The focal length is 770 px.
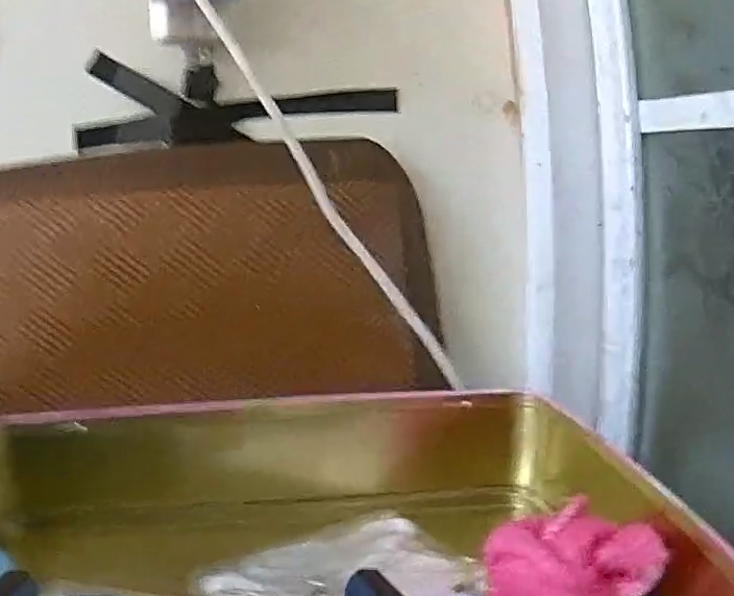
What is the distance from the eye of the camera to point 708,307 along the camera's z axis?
49.3cm

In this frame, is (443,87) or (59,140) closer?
(59,140)

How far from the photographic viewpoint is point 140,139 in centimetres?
53.1

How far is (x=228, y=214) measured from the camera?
52.8 cm

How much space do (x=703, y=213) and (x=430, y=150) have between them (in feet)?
0.71

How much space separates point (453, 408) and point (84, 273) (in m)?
0.26

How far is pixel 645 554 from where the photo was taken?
0.873 ft

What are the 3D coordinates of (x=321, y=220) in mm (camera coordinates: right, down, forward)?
(-31, -55, 547)

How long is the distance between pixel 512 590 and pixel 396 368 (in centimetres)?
28.9

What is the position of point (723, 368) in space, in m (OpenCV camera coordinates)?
(0.241, 0.039, 0.480)

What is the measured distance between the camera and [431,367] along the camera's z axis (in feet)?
1.90

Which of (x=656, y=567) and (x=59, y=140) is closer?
(x=656, y=567)

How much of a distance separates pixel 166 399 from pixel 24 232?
0.500 ft

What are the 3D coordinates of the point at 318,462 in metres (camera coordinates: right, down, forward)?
(-0.026, 0.091, 0.425)

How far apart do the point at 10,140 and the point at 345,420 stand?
313 millimetres

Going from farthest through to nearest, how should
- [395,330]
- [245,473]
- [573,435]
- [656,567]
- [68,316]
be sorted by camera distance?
[395,330] > [68,316] > [245,473] > [573,435] > [656,567]

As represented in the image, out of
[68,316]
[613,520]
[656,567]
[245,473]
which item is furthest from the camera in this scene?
[68,316]

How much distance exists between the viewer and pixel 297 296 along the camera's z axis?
54.4 centimetres

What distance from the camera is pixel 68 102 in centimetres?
51.7

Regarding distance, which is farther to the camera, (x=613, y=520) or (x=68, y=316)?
(x=68, y=316)

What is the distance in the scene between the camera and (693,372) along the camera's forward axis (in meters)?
0.51

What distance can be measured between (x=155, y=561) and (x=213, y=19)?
1.033 feet

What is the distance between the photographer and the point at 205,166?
52.9 cm
